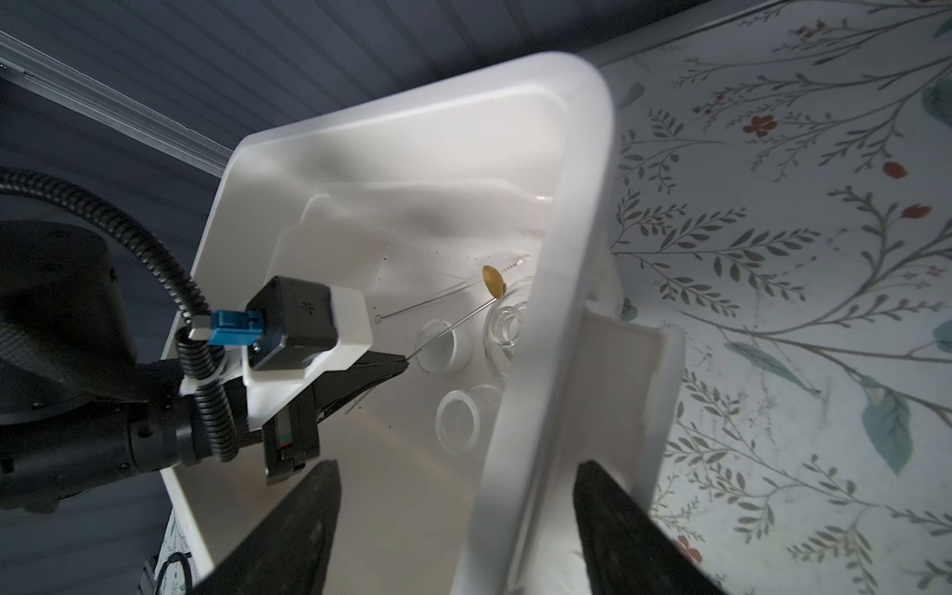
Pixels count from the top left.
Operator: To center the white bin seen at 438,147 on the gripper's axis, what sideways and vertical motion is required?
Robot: To line the gripper up with the white bin seen at 438,147 in its own frame, it should move 0.3in left and 2.8in up.
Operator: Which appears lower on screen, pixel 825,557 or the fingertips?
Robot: In the picture, pixel 825,557 appears lower than the fingertips.
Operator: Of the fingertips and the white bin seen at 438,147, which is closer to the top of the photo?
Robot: The white bin seen at 438,147 is closer to the top edge than the fingertips.
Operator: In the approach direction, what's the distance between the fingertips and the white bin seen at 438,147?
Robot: The forward offset of the white bin seen at 438,147 from the gripper's fingertips along the tool axis is 4.5in.
